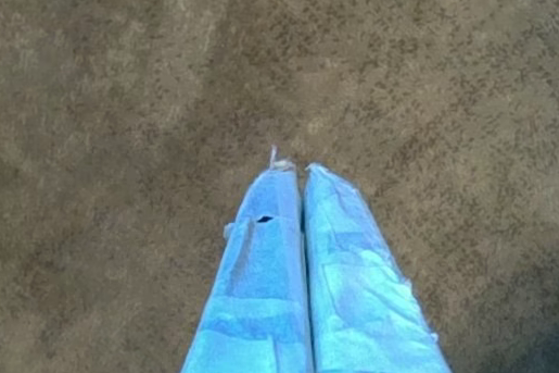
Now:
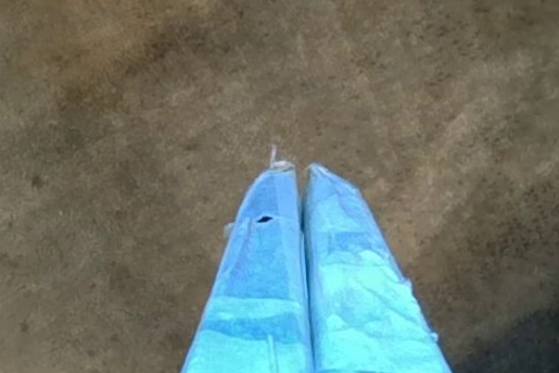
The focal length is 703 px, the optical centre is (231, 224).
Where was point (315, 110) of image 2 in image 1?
out of view
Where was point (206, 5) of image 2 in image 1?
out of view
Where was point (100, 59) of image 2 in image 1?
out of view
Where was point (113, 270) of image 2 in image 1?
out of view
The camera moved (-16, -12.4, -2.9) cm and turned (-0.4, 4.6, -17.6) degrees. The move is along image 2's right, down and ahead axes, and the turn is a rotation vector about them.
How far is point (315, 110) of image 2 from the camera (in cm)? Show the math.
In image 1: out of view, so can't triangulate
Depth by eye ≈ 47.5 cm
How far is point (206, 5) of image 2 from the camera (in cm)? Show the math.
In image 1: out of view, so can't triangulate
Depth by eye ≈ 46.0 cm
